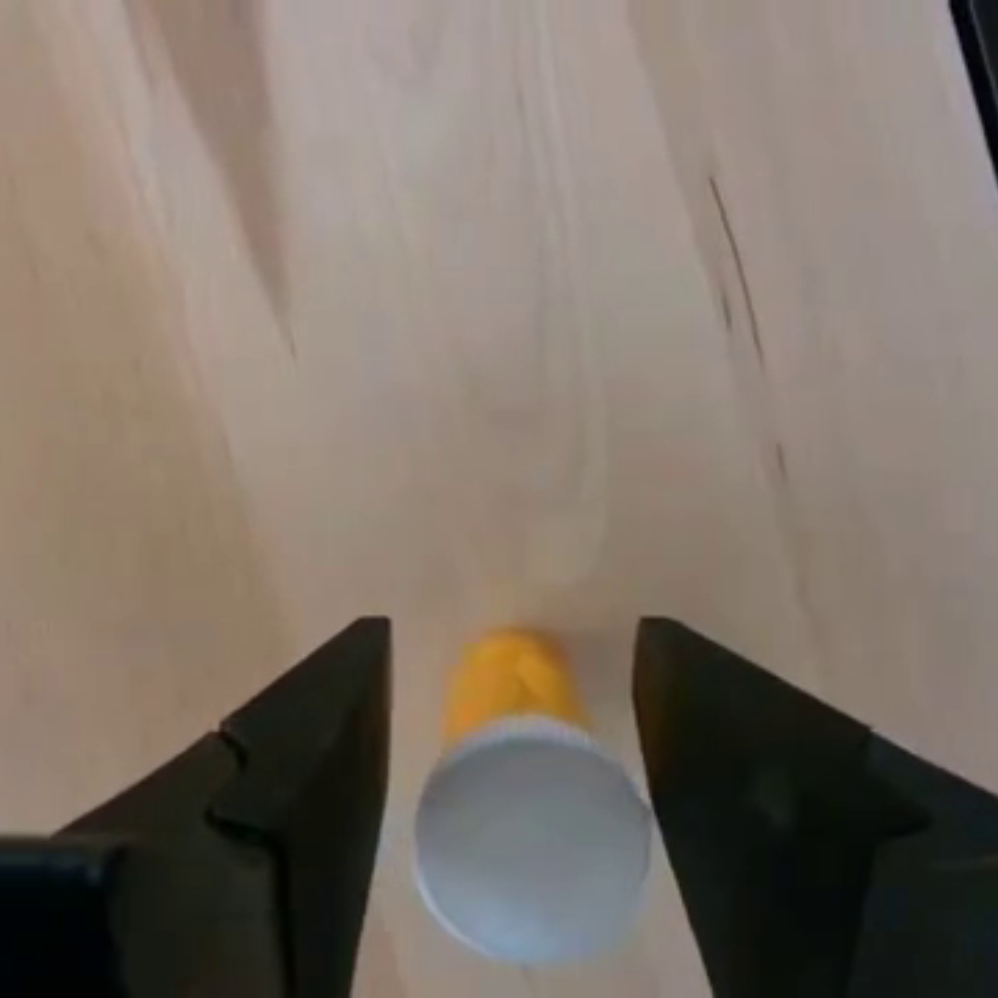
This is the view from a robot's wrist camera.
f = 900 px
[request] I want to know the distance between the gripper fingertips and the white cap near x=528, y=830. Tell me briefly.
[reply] Straight-line range from the fingertips to the white cap near x=528, y=830: 2.0 cm.
